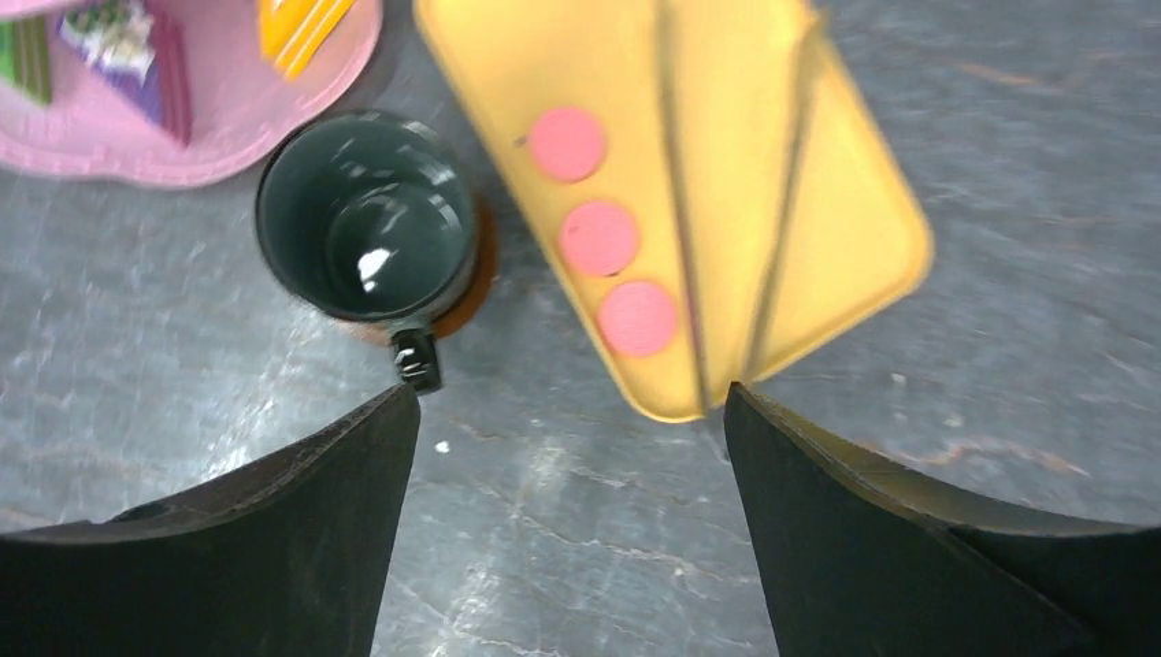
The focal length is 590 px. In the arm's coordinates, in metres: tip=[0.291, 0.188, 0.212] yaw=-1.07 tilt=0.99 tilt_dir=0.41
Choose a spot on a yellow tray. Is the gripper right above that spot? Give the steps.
Yellow tray: at (534, 55)
Spot straight below the gripper: (529, 394)
Gap right in the image ≈ 0.003 m
Gap up in the image ≈ 0.202 m
Image right, in the arm's axes = (cos(yaw), sin(yaw)) = (cos(-1.07), sin(-1.07)) = (0.480, -0.877)
Image up, in the arm's axes = (-sin(yaw), cos(yaw)) = (0.877, 0.480)
Move = gap right × image right + gap up × image up = 0.003 × (0.480, -0.877) + 0.202 × (0.877, 0.480) = (0.179, 0.094) m
Goal = tip + move = (0.291, 0.188) + (0.179, 0.094) = (0.470, 0.282) m
Distance to move = √(0.179² + 0.094²) = 0.202 m
Lined up (within 0.02 m)? 0.202 ≥ 0.02, so no
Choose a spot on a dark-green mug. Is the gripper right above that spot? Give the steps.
Dark-green mug: at (364, 208)
Spot straight below the gripper: (529, 394)
Gap right in the image ≈ -0.089 m
Gap up in the image ≈ 0.101 m
Image right, in the arm's axes = (cos(yaw), sin(yaw)) = (cos(-1.07), sin(-1.07)) = (0.480, -0.877)
Image up, in the arm's axes = (-sin(yaw), cos(yaw)) = (0.877, 0.480)
Move = gap right × image right + gap up × image up = -0.089 × (0.480, -0.877) + 0.101 × (0.877, 0.480) = (0.046, 0.127) m
Goal = tip + move = (0.291, 0.188) + (0.046, 0.127) = (0.337, 0.315) m
Distance to move = √(0.046² + 0.127²) = 0.135 m
Lined up (within 0.02 m)? 0.135 ≥ 0.02, so no
